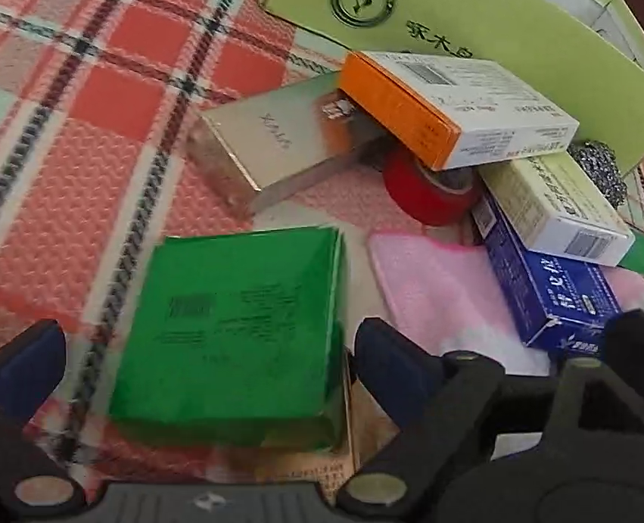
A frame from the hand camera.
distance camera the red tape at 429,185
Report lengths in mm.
248 mm
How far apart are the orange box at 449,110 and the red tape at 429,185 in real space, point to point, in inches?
1.7 in
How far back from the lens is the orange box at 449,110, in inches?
8.5 in
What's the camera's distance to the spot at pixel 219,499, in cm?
6.4 cm
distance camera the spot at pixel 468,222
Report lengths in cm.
27.6 cm
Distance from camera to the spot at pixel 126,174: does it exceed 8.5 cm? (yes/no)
Yes
